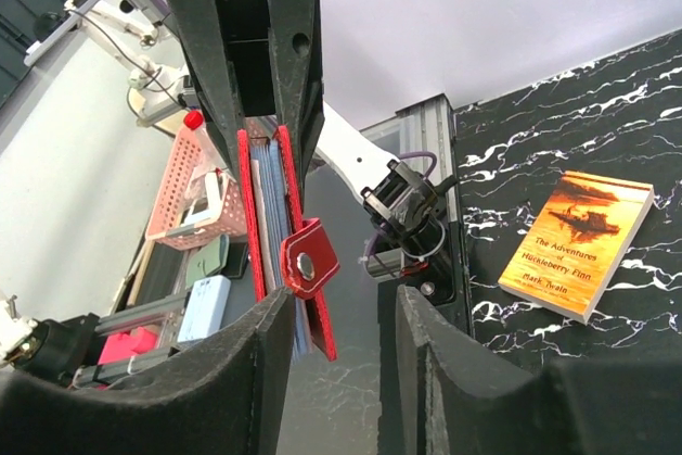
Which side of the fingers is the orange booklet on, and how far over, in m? 0.237 m to the right
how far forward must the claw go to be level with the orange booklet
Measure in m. 0.240 m
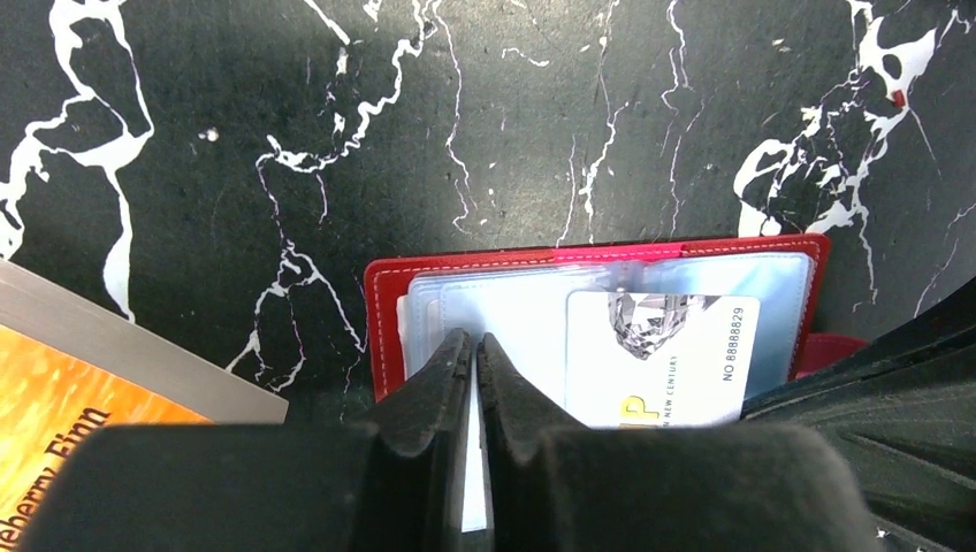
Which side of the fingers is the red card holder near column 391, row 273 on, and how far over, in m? 0.024 m to the left
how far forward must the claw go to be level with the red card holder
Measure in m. 0.016 m
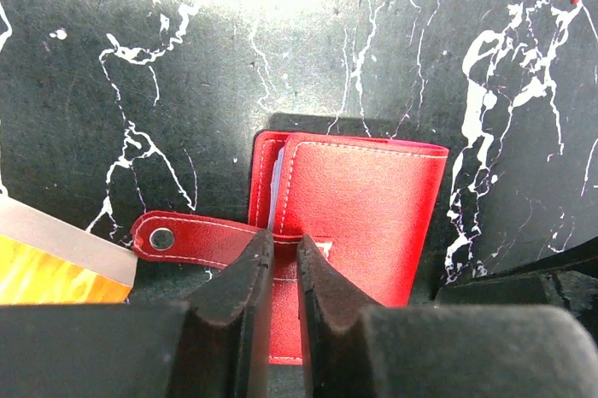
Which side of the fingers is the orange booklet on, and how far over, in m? 0.086 m to the left
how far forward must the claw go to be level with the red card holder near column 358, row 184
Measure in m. 0.016 m
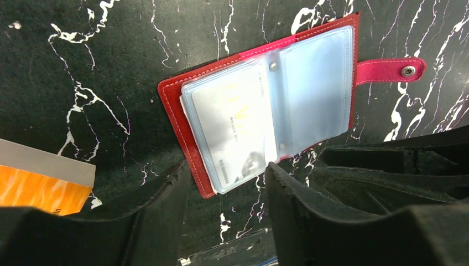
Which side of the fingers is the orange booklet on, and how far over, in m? 0.094 m to the left
